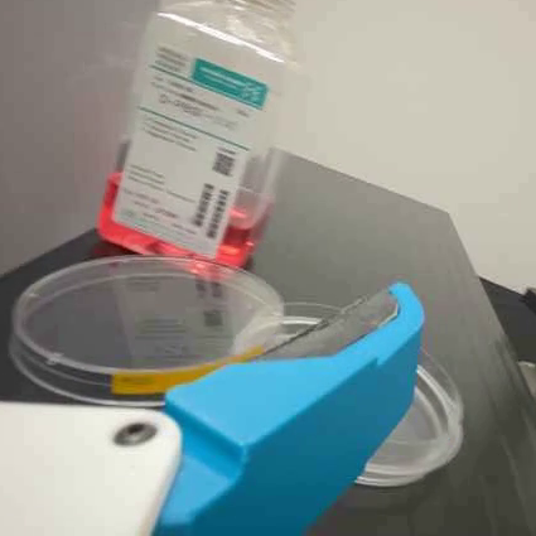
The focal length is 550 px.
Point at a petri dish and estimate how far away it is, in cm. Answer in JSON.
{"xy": [114, 331], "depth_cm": 21.1}
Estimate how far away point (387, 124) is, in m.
0.986
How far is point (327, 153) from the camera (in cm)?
102.0
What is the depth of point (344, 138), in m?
1.005
